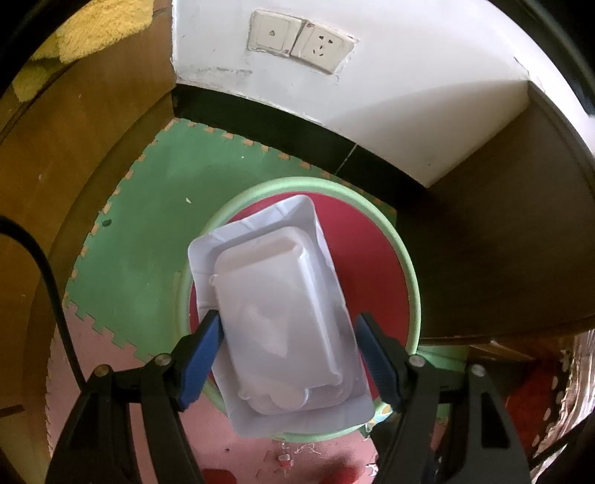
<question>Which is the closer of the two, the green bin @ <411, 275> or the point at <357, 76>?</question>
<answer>The green bin @ <411, 275> is the nearer one.</answer>
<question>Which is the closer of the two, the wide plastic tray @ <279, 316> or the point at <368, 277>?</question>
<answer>The wide plastic tray @ <279, 316> is the nearer one.</answer>
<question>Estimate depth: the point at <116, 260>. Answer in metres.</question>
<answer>About 0.378 m.</answer>
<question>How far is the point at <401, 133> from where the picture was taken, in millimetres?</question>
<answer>Close to 379 mm.</answer>
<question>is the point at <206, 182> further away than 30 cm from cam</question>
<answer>Yes.</answer>
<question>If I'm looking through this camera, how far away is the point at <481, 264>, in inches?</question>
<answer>Maybe 10.0 in.</answer>
